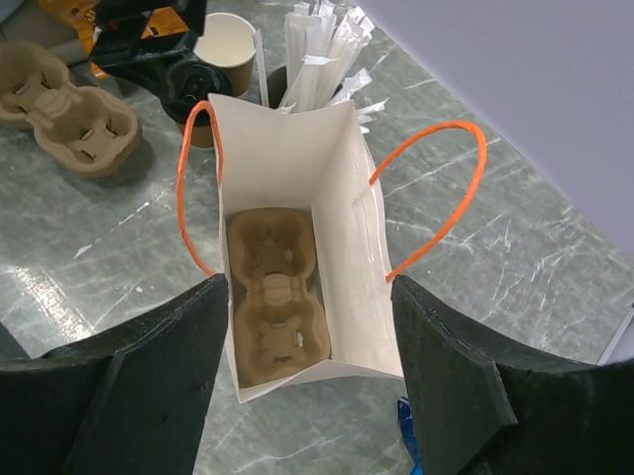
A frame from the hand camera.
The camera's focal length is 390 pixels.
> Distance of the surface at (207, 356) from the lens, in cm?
12.1 centimeters
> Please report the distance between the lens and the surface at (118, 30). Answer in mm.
324 millimeters
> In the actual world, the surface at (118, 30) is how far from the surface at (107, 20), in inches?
0.4 inches
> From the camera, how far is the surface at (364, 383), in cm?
49.7 centimeters
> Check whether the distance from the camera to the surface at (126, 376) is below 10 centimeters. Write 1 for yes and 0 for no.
1
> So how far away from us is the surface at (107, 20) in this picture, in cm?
32.0 centimeters
